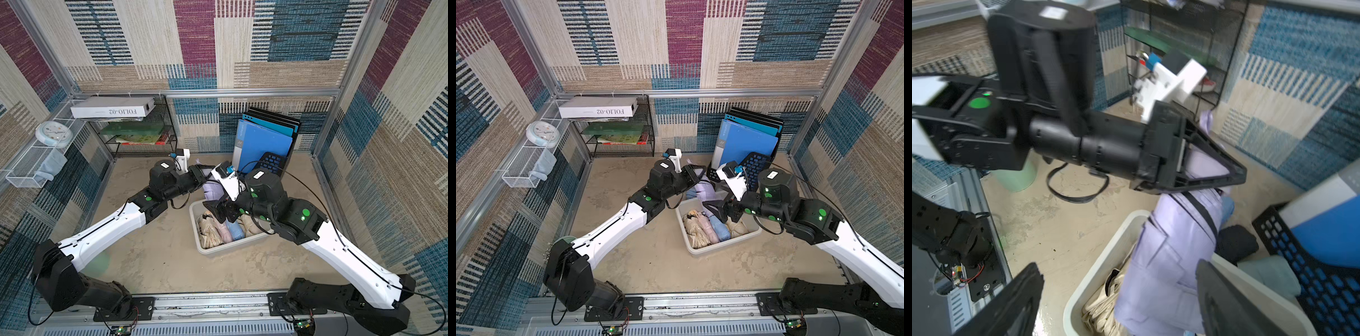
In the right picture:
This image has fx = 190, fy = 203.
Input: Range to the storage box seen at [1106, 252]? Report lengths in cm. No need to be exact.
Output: 32 centimeters from the camera.
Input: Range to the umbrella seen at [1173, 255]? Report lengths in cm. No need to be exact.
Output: 17 centimeters from the camera.
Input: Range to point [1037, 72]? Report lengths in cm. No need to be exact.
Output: 13 centimeters from the camera.
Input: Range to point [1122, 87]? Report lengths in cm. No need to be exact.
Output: 88 centimeters from the camera.
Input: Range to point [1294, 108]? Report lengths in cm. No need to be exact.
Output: 52 centimeters from the camera.
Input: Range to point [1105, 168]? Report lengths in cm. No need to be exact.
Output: 18 centimeters from the camera.
